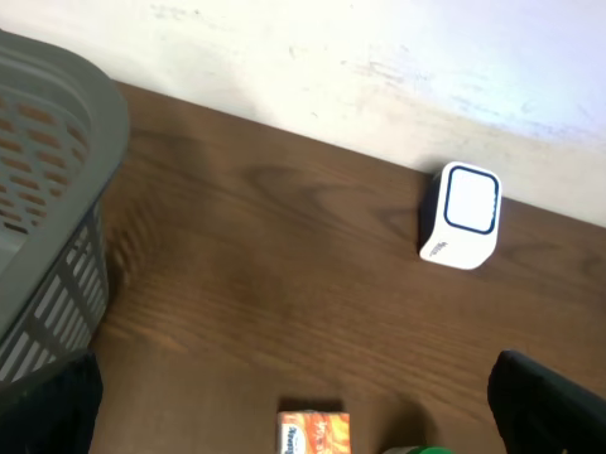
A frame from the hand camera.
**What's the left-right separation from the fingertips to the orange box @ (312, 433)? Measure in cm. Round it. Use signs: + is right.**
2

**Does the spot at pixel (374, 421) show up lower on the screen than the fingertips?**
yes

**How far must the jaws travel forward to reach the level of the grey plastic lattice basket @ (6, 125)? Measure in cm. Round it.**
25

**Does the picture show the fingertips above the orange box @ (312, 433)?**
yes

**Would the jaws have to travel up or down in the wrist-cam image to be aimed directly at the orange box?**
down

